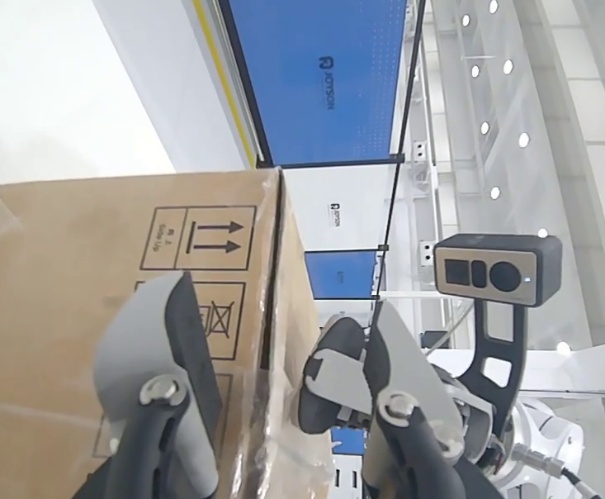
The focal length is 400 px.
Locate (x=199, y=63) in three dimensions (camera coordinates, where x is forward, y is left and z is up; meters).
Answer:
(2.085, 0.518, 0.927)

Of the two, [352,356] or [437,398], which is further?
[352,356]

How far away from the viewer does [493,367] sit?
26.5 cm

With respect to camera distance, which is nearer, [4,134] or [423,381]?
[423,381]

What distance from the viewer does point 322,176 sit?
332.7 centimetres

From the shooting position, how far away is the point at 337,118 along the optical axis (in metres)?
2.84

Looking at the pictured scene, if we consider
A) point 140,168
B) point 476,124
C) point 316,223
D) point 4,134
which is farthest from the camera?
point 476,124

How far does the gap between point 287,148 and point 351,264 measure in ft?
6.06

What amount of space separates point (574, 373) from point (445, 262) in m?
7.78

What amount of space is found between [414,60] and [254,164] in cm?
128.1

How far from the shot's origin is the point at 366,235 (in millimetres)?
4038

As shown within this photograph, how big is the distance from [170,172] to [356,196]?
3174 millimetres

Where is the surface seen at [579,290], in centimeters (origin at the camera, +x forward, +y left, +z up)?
(705.4, -494.8, -72.1)

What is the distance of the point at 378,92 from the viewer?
2.66 metres

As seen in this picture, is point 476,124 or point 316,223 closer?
point 316,223

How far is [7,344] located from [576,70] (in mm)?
9160

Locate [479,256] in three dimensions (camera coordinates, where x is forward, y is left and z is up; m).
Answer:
(0.228, -0.101, -0.004)

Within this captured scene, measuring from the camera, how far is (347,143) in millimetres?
3021

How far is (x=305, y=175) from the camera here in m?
3.33

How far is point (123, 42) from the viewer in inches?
54.67

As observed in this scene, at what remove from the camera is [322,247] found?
4.25 m

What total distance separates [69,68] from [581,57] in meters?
9.26

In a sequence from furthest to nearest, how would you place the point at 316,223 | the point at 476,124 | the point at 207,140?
the point at 476,124, the point at 316,223, the point at 207,140
